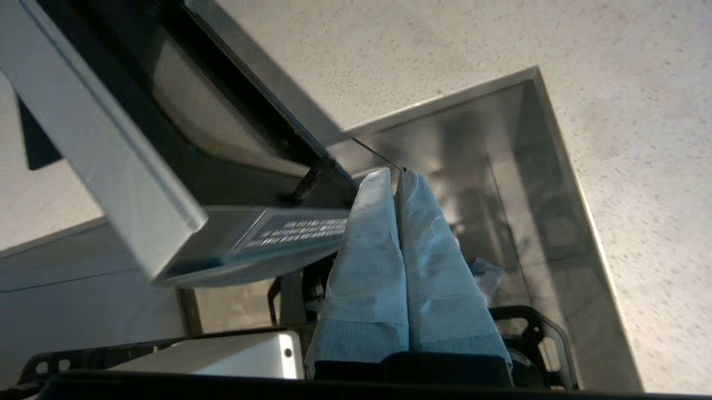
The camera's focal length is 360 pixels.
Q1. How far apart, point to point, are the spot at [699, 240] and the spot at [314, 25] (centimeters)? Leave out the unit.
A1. 43.6

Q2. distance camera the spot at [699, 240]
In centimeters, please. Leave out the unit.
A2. 30.9

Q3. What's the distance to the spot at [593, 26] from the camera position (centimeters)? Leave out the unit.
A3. 33.8

